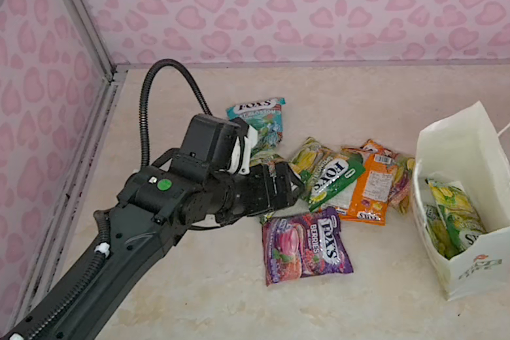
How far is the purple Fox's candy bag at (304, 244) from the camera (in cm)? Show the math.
Real span ≈ 11.8 cm
Opposite edges: (300, 211), (309, 276)
Span in pixels = √((309 - 300)² + (276 - 211)²) = 66 px
Focal length ≈ 490 px
Depth = focal length · real span / span in pixels = 490 · 11.8 / 66 = 87.6 cm
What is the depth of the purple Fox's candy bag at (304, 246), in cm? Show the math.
Real span ≈ 15.7 cm
Opposite edges: (262, 251), (346, 240)
Span in pixels = √((346 - 262)² + (251 - 240)²) = 85 px
Depth = focal length · real span / span in pixels = 490 · 15.7 / 85 = 90.5 cm
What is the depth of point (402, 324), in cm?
83.9
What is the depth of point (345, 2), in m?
1.13
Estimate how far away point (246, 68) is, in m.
1.24
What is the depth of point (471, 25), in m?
1.19
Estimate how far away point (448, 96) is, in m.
1.18
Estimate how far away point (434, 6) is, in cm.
114.1
